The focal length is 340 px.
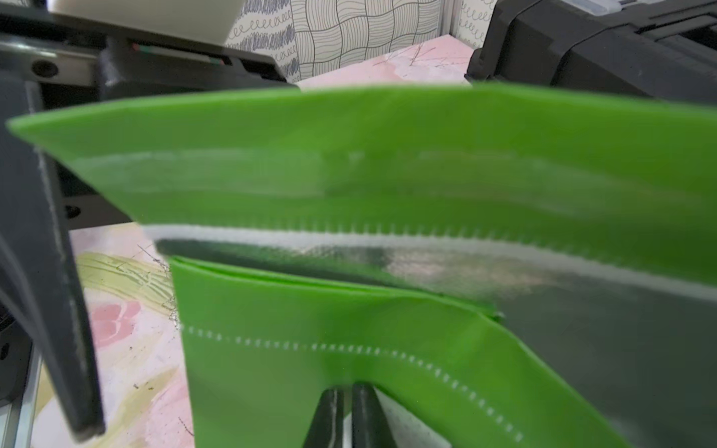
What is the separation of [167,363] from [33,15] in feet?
0.93

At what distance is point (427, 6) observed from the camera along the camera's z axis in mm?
672

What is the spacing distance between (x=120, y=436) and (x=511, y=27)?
0.48m

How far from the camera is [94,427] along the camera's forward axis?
0.233 feet

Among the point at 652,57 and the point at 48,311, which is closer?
the point at 48,311

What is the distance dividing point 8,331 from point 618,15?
1.974ft

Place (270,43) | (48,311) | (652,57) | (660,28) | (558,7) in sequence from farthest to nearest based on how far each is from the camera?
1. (270,43)
2. (558,7)
3. (660,28)
4. (652,57)
5. (48,311)

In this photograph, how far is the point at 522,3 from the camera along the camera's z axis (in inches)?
12.63

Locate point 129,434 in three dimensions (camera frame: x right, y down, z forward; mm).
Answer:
(-184, 157, 266)

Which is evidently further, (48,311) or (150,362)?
(150,362)

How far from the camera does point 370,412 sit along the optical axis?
0.270ft

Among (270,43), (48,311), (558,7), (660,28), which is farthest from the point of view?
(270,43)

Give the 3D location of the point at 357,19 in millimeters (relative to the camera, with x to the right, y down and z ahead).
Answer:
(-3, -361, 624)

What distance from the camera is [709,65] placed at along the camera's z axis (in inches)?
8.87

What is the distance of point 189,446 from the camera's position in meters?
0.26

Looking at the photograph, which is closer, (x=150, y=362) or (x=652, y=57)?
(x=652, y=57)

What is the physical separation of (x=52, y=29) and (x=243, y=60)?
59mm

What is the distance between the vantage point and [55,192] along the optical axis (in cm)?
7.6

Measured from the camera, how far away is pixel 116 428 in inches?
10.59

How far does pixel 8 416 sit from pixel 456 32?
849mm

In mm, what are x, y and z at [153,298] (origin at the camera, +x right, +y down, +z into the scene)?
(-211, 71, 338)

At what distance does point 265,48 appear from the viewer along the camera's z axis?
58.0 centimetres

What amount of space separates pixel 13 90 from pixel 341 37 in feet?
2.09
